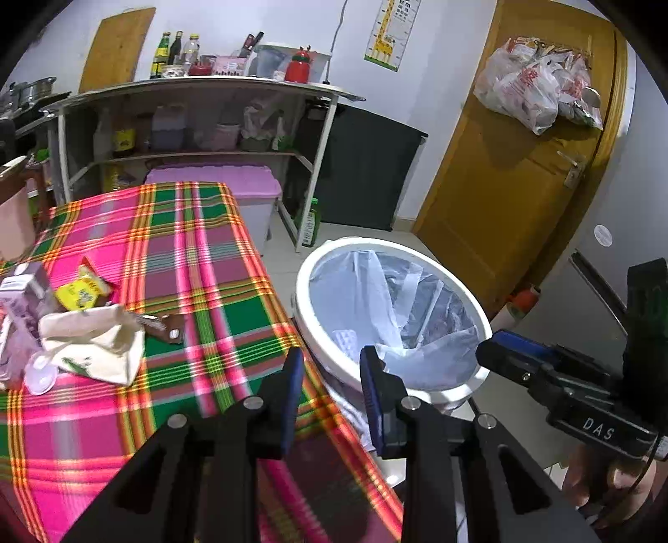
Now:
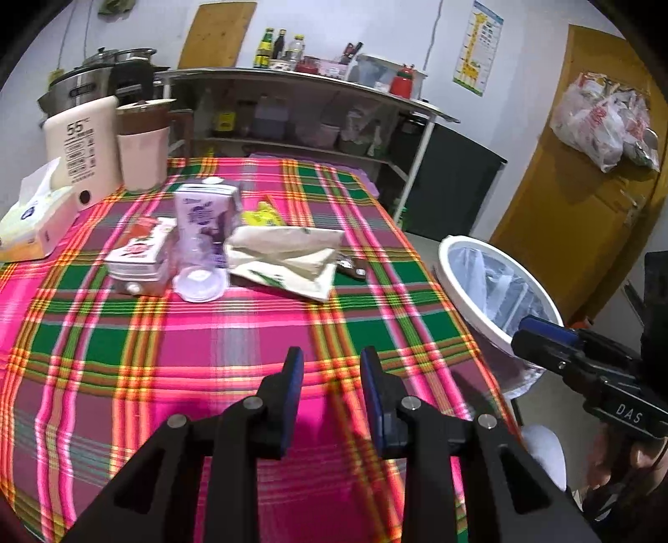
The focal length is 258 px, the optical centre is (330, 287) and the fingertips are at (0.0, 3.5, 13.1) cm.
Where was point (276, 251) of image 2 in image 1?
[78, 334]
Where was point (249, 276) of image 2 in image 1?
[62, 365]
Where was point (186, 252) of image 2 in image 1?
[27, 340]
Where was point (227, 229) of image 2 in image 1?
[37, 320]
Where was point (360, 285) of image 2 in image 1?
[176, 351]
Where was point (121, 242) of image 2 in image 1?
out of view
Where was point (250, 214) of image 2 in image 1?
[66, 287]
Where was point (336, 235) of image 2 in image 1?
[114, 312]
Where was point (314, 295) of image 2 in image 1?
[115, 379]
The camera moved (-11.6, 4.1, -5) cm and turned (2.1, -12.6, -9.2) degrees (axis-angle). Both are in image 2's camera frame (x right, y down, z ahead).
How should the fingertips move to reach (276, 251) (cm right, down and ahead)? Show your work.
In image 1: (78, 334)
Lens distortion: too large to triangulate
Depth ≈ 20.2 cm
Right of the camera = (x - centre x) · depth / focal length = (276 - 330) · 20.2 / 258 = -4.2 cm
Down from the camera = (y - centre y) · depth / focal length = (251 - 287) · 20.2 / 258 = -2.8 cm
Offset = (right, down, depth) - fingertips = (-4.2, -2.8, 20.2) - (0.0, 3.5, 13.1) = (-4.2, -6.3, 7.1) cm
Between the fingers? no
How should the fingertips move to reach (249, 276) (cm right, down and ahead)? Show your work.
In image 1: (62, 365)
Lens distortion: too large to triangulate
Depth ≈ 19.3 cm
Right of the camera ≈ -6.3 cm
Down from the camera ≈ -0.8 cm
Offset = (right, down, depth) - fingertips = (-6.3, -0.8, 19.3) - (0.0, 3.5, 13.1) = (-6.3, -4.3, 6.2) cm
Between the fingers? no
